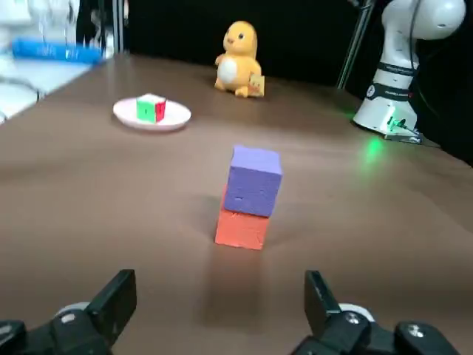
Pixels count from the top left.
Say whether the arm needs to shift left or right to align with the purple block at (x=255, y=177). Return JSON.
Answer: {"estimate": "right"}
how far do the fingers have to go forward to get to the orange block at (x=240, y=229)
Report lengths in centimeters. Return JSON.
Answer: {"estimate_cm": 21.0}
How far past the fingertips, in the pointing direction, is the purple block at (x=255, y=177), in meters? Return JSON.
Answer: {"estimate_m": 0.177}
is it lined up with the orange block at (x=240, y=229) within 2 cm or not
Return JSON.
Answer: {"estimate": false}
